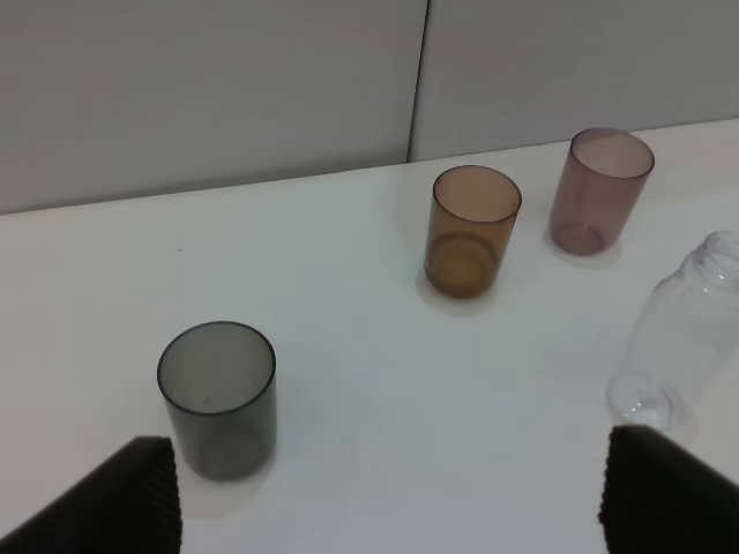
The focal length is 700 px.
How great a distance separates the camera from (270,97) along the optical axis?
61.6 centimetres

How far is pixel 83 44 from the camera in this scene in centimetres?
53.0

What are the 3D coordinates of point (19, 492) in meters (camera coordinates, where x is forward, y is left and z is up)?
(0.450, 0.222, -0.141)

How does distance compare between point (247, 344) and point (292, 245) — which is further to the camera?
point (292, 245)

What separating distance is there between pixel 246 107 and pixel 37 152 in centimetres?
17.7

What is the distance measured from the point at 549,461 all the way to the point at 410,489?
10.0 cm

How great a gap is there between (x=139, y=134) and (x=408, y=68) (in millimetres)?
243

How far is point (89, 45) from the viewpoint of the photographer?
0.532m

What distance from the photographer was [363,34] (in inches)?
23.31

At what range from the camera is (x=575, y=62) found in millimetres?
664

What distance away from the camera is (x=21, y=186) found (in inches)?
24.18

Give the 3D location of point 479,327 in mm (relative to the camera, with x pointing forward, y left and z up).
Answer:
(572, -91, -46)

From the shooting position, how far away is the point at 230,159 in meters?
0.656

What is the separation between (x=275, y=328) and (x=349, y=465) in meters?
0.133

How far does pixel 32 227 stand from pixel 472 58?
417 millimetres

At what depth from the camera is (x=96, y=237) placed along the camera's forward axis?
2.022ft

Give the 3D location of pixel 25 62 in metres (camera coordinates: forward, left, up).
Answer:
(0.528, 0.255, 0.155)

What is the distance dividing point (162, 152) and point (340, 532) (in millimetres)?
367

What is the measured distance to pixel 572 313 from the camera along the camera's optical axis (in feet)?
1.901

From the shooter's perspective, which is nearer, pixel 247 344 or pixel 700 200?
pixel 247 344
